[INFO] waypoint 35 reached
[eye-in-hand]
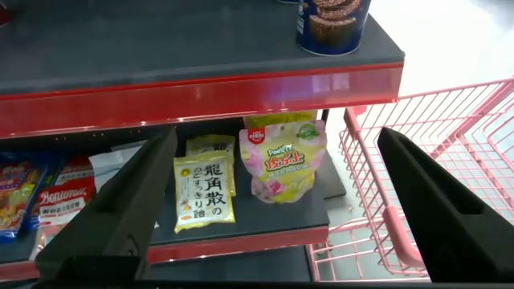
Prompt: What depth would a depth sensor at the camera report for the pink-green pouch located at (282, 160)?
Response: About 0.536 m

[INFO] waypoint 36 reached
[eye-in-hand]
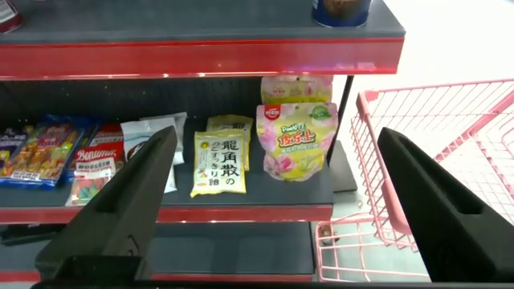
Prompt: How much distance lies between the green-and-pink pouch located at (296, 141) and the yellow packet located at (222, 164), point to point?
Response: About 0.202 m

